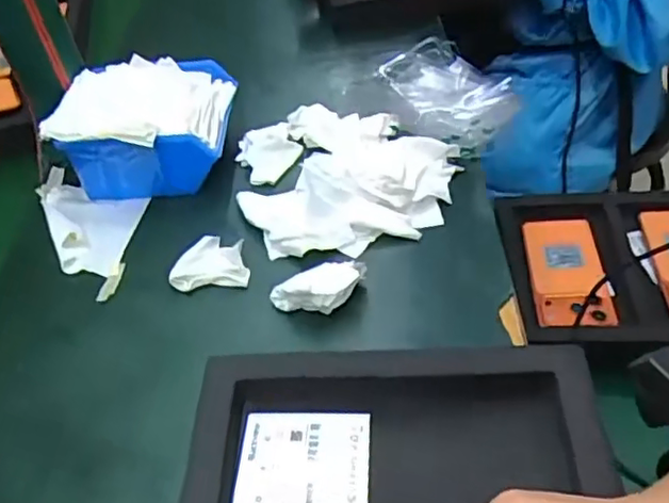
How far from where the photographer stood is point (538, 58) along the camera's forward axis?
873 millimetres

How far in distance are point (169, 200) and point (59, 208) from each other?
94mm

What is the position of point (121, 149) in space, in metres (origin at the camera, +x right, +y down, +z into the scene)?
(-0.168, -0.080, 0.522)

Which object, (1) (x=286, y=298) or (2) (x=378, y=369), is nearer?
(2) (x=378, y=369)

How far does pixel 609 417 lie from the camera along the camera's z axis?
65.8 centimetres

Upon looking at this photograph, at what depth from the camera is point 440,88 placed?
0.63 metres

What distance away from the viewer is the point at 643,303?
665 mm

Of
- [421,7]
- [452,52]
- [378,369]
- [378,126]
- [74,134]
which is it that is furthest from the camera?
[421,7]

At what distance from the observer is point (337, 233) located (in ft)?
1.63

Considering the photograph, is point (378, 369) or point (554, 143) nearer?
point (378, 369)

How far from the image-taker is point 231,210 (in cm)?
53.2

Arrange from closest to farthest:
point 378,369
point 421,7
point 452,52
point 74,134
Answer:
point 378,369, point 74,134, point 452,52, point 421,7

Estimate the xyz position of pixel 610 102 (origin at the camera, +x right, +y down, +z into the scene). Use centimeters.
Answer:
(38.7, -20.8, 92.5)

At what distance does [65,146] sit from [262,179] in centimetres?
15.9

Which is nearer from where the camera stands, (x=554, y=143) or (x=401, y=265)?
(x=401, y=265)

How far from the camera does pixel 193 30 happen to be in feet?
2.51

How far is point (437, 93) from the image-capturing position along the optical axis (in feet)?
2.06

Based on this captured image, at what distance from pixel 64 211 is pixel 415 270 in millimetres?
300

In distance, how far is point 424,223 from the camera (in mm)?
510

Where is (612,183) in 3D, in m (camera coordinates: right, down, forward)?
(0.414, -0.101, 0.987)

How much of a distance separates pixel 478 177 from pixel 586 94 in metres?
0.45

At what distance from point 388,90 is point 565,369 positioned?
33.9 centimetres

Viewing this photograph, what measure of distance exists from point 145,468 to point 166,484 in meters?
0.02
